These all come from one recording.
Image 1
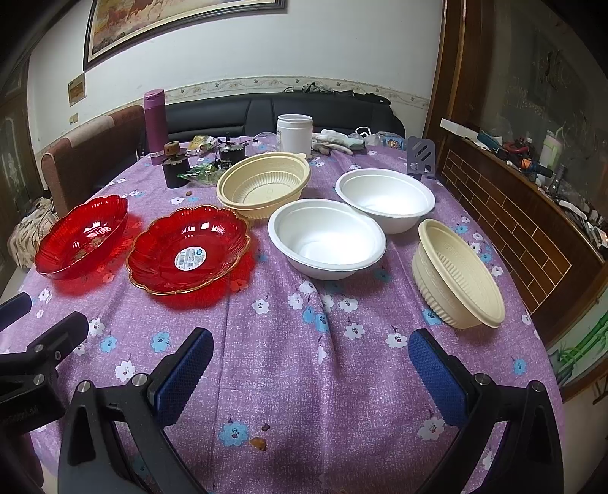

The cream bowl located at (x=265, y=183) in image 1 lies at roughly 38.6 cm from the camera.
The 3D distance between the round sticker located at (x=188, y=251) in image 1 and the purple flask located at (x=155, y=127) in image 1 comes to 46.3 cm.
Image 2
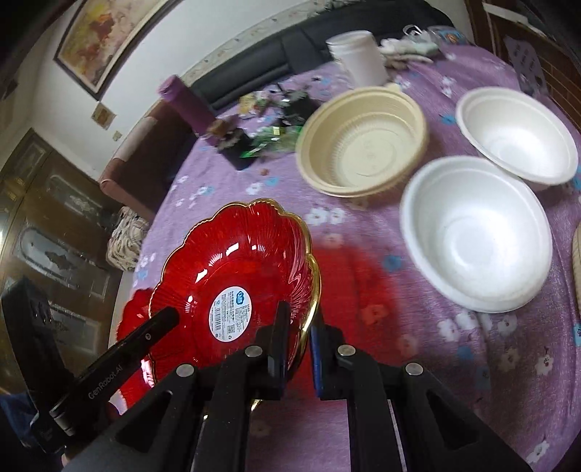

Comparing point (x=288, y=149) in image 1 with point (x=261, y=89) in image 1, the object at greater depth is point (x=261, y=89) in image 1.
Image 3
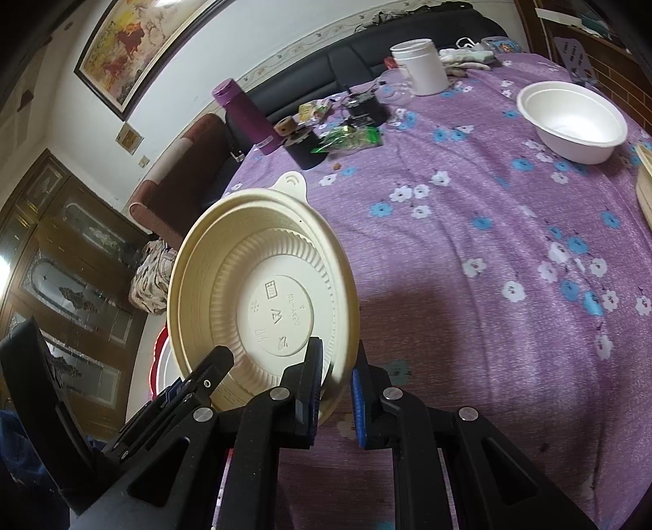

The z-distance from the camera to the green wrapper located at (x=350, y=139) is 34.4 cm.
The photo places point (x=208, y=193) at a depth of 134.4 cm.
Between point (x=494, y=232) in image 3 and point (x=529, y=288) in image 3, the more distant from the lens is point (x=494, y=232) in image 3.
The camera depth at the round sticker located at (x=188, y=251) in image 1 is 27.5 cm.
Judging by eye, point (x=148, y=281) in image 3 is 178.9 cm from the camera.
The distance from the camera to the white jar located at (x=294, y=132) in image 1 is 46.4 cm.
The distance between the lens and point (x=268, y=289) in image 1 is 24.3 cm.
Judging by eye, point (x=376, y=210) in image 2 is 20.8 cm from the camera.
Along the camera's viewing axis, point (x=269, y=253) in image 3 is 16.9 cm out.
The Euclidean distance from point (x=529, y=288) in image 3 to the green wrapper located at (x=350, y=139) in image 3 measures 32.3 cm.
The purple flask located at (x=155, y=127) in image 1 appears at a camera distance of 44.6 cm.
